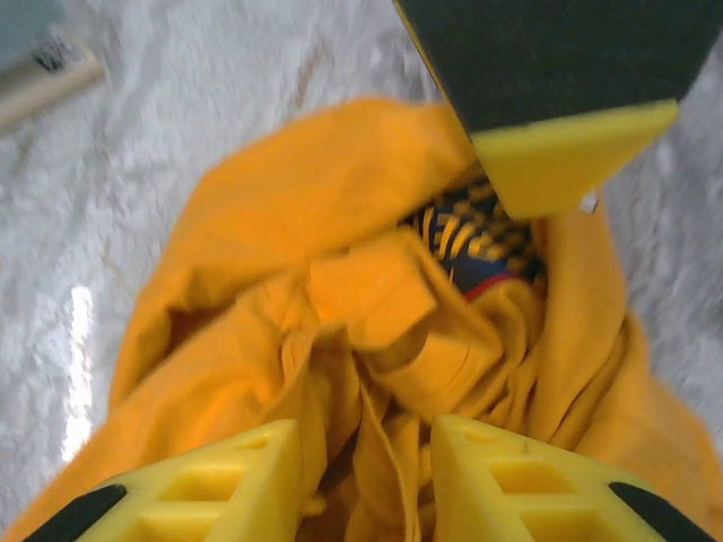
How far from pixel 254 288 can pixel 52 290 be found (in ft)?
0.382

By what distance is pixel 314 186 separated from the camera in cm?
20.4

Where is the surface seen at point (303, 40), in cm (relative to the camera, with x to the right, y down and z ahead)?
(-4.2, -16.5, 31.2)

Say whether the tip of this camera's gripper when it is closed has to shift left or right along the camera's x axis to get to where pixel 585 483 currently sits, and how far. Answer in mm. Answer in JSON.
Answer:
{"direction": "right", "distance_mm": 31}

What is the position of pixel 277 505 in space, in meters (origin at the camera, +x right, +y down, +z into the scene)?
(-0.014, 0.038, 0.071)

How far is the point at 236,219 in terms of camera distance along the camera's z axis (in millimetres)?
195

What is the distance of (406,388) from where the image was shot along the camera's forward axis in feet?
0.538

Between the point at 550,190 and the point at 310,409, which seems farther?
the point at 310,409

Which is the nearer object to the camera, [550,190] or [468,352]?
[550,190]

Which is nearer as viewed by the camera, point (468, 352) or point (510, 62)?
point (510, 62)

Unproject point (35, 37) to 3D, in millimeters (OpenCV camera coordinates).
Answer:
(-171, -122, 228)

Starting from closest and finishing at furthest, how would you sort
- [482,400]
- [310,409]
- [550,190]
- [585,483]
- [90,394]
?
[585,483] → [550,190] → [310,409] → [482,400] → [90,394]

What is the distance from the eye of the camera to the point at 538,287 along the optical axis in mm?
177

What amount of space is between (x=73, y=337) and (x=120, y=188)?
0.085 metres

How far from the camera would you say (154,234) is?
0.234 metres

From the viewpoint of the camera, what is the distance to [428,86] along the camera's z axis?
1.025 ft

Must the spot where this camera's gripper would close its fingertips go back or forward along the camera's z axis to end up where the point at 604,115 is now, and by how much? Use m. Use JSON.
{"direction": "back", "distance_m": 0.019}

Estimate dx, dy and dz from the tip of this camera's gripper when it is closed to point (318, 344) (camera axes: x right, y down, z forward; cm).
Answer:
(-1.7, -1.0, 6.2)

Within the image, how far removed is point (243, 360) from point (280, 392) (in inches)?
0.75

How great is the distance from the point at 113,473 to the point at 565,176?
0.477ft

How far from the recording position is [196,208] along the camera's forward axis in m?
0.206

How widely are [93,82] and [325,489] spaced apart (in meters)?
0.268

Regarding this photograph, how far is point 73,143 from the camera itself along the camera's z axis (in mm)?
249

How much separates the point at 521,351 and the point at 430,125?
0.362ft

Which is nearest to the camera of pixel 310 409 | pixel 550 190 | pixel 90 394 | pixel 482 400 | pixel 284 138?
pixel 550 190

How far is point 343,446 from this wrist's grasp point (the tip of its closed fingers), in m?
0.077

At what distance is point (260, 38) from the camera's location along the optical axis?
1.003ft
